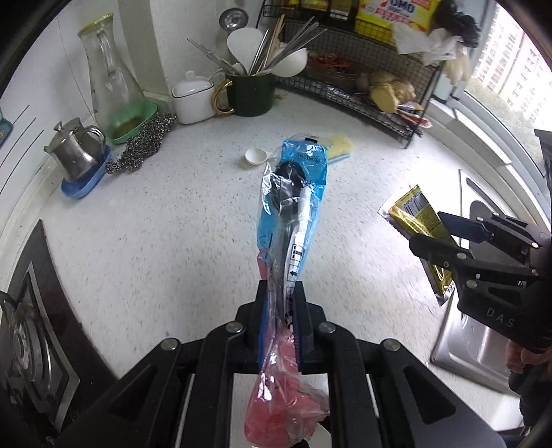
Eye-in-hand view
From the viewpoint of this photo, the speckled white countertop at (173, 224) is twenty-one centimetres away.
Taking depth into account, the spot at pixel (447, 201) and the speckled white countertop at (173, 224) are forty centimetres apart.
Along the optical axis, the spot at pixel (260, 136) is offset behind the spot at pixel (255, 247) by seven centimetres.
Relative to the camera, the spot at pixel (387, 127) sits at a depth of thirty-three centimetres.
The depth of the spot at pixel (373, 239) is twenty-two centimetres.
